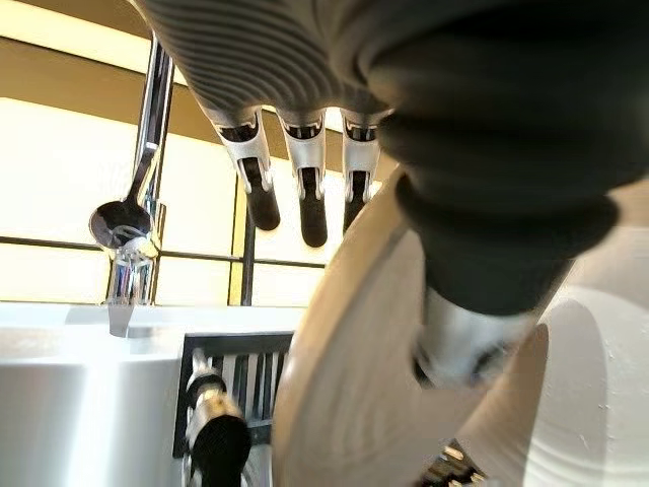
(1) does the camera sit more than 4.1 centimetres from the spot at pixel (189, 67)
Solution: yes
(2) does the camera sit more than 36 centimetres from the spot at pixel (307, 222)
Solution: no
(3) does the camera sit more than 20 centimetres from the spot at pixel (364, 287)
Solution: no
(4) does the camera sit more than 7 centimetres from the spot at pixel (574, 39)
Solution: no
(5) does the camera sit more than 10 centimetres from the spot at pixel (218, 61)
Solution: no
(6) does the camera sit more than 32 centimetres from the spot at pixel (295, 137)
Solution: no
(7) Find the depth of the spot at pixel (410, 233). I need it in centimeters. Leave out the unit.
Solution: 7.4
